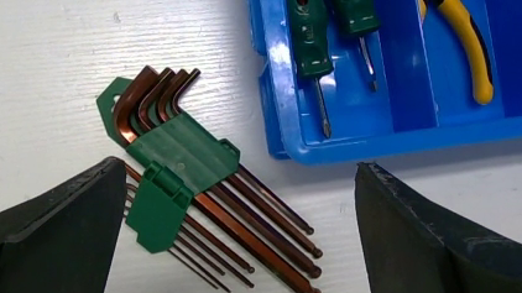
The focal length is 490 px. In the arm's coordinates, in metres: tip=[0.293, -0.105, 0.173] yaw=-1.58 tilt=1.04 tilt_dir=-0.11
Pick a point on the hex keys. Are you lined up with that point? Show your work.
Hex keys: at (184, 169)
Spot straight below the gripper: (207, 181)
Error right in the picture ≈ -0.014 m
Error up in the picture ≈ 0.007 m
Picture right, in the arm's axes = (cos(yaw), sin(yaw)) = (cos(-1.58), sin(-1.58)) = (-0.009, -1.000)
Picture up, in the arm's axes = (-sin(yaw), cos(yaw)) = (1.000, -0.009)
Move = error right × picture right + error up × picture up = -0.014 × (-0.009, -1.000) + 0.007 × (1.000, -0.009) = (0.007, 0.014) m
Goal = tip + move = (0.293, -0.105) + (0.007, 0.014) = (0.300, -0.091) m
Length of the move = √(0.007² + 0.014²) = 0.016 m
Lined up (within 0.02 m)? 0.016 < 0.02, so yes
